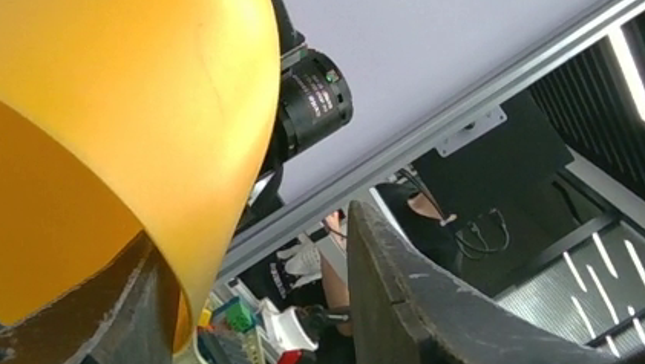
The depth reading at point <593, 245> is 185 inches.
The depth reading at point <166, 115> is 5 inches.
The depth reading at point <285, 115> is 15 inches.
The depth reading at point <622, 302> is 176 inches.
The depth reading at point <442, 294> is 4 inches.
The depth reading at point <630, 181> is 183 inches.
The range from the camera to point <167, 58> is 5 inches.
